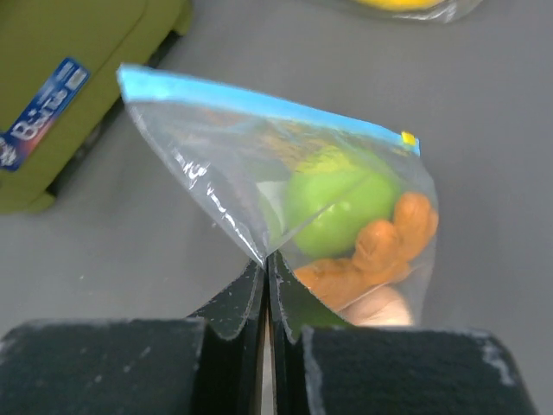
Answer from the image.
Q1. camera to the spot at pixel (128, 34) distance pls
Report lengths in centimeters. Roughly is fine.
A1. 33

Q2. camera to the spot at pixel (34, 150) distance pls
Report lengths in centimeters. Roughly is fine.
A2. 32

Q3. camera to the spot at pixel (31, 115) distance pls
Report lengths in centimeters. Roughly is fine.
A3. 30

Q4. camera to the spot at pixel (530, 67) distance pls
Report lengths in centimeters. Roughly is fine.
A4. 27

